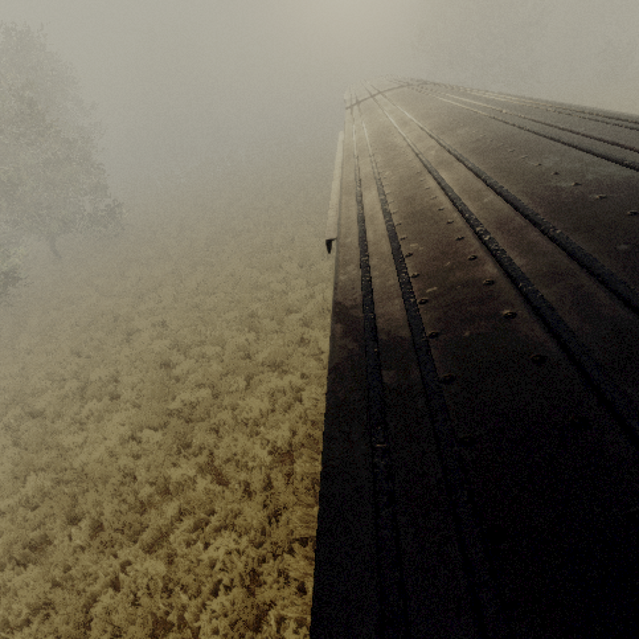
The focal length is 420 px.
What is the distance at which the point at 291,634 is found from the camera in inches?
229

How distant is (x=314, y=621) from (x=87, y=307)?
63.8 ft

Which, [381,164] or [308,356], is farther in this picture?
[308,356]

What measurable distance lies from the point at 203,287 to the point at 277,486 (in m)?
10.3

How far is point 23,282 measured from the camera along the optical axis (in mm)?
25082

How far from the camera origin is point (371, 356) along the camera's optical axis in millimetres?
2098

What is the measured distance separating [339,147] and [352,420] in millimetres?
7603

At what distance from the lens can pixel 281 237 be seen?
2011 centimetres

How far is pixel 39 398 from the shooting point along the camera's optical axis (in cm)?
1225

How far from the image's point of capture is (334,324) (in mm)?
2549

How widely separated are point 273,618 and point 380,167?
6325mm

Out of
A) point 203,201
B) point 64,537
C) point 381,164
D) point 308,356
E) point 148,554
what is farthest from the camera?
point 203,201

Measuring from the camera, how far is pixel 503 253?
2.41m

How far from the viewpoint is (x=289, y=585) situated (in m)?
6.79

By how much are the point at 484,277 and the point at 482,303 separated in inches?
10.2

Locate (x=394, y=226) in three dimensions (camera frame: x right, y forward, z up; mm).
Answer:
(608, 3486, 761)

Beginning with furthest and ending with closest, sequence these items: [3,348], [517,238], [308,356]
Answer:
1. [3,348]
2. [308,356]
3. [517,238]

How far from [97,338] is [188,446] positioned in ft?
27.2

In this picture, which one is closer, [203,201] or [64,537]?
[64,537]

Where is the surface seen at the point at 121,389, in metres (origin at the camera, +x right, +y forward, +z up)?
(-5.91, 12.30, -2.07)

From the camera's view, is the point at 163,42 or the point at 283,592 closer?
the point at 283,592
